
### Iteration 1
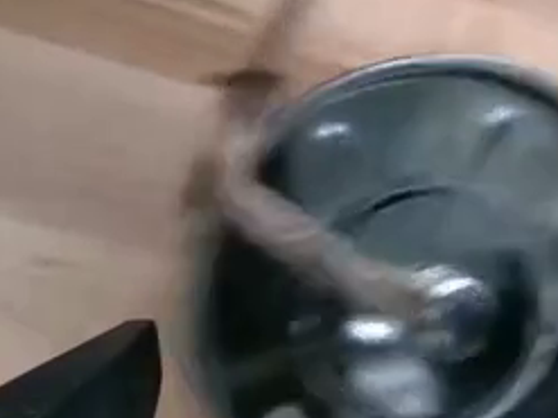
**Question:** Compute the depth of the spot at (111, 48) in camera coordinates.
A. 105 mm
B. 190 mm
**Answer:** B

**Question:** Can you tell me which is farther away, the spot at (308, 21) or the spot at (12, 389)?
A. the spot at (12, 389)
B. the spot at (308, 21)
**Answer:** B

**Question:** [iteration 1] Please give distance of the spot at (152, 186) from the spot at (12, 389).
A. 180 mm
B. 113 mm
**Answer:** B

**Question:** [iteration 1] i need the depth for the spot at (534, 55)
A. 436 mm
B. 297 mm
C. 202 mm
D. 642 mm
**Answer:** C


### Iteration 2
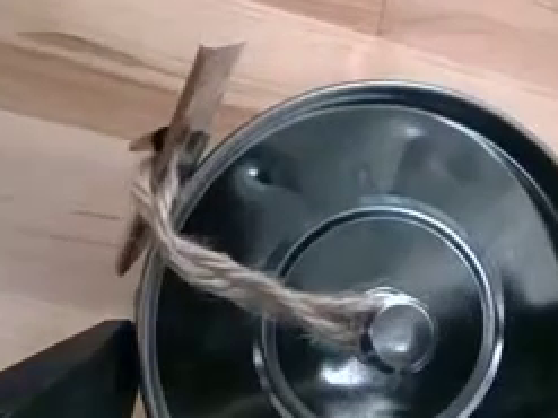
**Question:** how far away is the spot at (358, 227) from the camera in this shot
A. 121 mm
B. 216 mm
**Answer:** A

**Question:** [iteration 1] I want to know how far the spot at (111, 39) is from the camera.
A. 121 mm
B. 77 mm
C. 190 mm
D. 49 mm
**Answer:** C

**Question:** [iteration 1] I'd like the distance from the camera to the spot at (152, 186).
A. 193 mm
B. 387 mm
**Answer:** A

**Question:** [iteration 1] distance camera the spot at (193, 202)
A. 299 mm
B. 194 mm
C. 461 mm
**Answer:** B

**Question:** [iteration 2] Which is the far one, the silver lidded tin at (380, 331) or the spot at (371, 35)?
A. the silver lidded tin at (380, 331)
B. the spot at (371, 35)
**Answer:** B

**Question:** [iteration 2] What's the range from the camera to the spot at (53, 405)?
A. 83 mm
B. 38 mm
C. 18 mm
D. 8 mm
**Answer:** A

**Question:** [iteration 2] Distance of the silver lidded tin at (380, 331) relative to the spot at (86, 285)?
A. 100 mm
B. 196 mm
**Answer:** A

